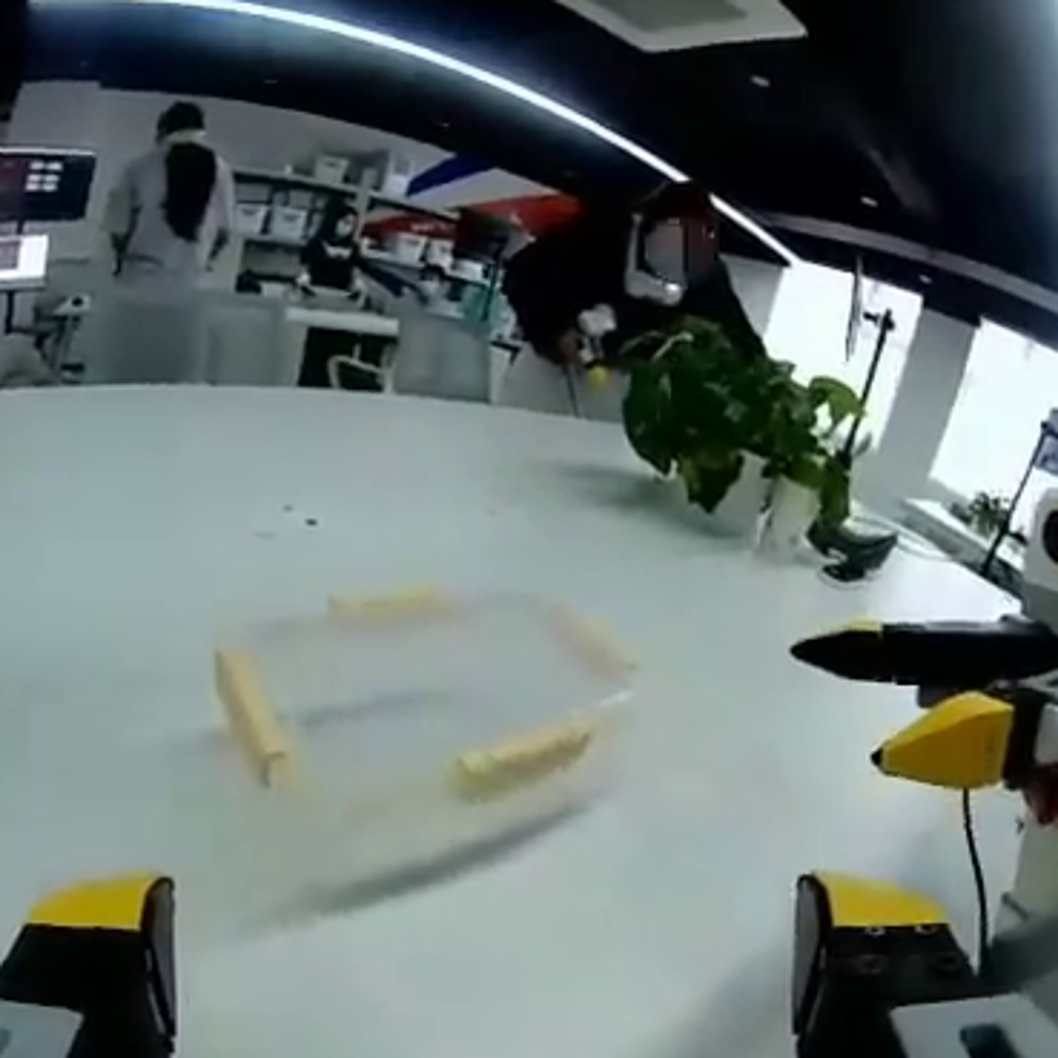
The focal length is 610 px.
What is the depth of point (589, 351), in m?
1.476
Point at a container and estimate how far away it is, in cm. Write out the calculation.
Pixel: (411, 729)
Edge pixels: (398, 594), (464, 859)
Apparent size = √((464 - 398)² + (859 - 594)²) = 273 px
True size ≈ 13.1 cm
Distance = focal length · true size / apparent size = 610 · 13.1 / 273 = 29.3 cm
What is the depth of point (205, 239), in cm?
185.8
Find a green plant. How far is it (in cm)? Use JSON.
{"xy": [712, 405], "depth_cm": 74.4}
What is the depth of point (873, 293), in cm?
419.6
